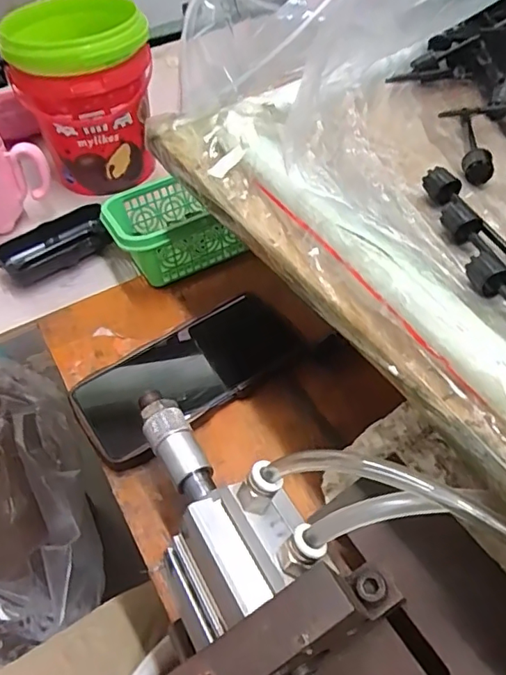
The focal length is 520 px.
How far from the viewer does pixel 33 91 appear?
18.64 inches

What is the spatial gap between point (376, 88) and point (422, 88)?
3.7 centimetres

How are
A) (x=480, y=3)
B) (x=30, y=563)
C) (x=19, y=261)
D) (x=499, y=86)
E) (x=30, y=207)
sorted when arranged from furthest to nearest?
(x=30, y=563), (x=30, y=207), (x=19, y=261), (x=499, y=86), (x=480, y=3)

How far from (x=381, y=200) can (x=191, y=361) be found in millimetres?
265

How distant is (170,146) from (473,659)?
33.0 cm

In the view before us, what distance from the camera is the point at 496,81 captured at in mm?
349

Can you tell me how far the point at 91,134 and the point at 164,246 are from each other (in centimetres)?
17.3

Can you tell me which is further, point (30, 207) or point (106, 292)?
point (30, 207)

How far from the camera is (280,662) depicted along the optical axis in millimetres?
180

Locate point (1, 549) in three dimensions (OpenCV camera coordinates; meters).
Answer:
(-0.298, 0.251, 0.608)

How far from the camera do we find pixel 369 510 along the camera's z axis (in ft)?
0.648

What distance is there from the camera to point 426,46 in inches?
15.18

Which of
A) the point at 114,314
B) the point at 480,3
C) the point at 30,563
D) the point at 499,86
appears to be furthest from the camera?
the point at 30,563

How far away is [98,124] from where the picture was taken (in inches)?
19.63

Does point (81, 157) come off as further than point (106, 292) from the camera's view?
Yes

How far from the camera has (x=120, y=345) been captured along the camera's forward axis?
1.364 ft

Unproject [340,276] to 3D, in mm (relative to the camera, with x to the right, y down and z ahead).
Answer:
(40, -28, 246)

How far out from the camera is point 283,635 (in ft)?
0.601

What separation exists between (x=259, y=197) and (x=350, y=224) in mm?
70

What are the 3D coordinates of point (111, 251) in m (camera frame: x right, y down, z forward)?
(-0.133, -0.080, 0.488)

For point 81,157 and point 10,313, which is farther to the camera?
point 81,157

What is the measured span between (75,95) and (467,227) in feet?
1.234

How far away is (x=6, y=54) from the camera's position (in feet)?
1.501
